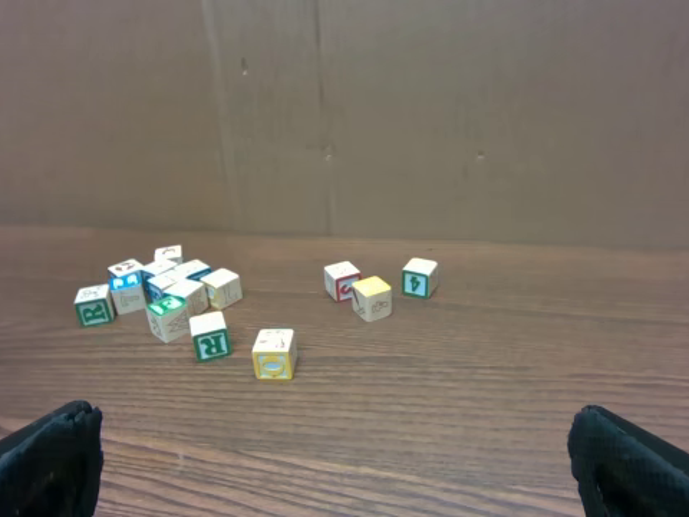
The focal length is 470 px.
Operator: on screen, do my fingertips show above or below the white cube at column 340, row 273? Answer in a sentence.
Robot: In the photo, the fingertips are below the white cube at column 340, row 273.
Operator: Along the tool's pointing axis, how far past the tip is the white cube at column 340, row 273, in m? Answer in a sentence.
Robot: Looking down the gripper's axis, the fingertips are behind the white cube at column 340, row 273 by 0.360 metres.
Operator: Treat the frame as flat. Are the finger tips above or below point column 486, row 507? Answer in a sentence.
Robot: The finger tips appear above point column 486, row 507 in the frame.
